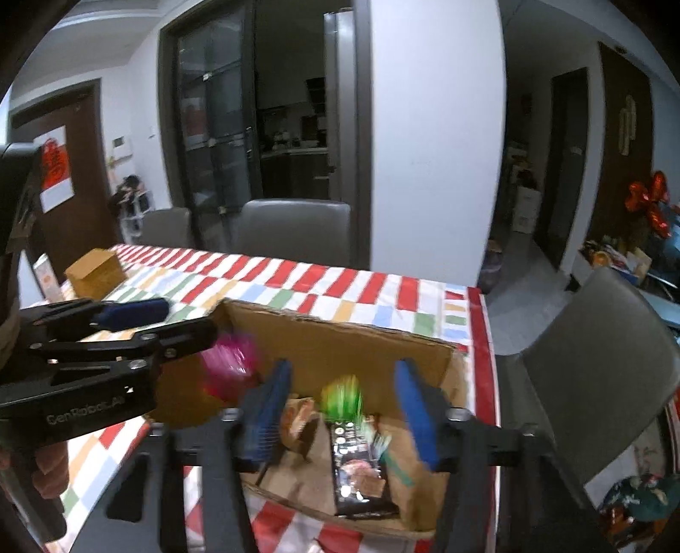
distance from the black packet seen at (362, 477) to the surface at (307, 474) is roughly 6.5 cm
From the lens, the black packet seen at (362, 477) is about 19.7 cm away.
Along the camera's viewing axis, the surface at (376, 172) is 117.9 cm out.
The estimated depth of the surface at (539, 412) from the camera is 46.1 cm.
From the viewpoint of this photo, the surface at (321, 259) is 70.9 cm away.
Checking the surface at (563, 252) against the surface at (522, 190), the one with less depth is the surface at (563, 252).
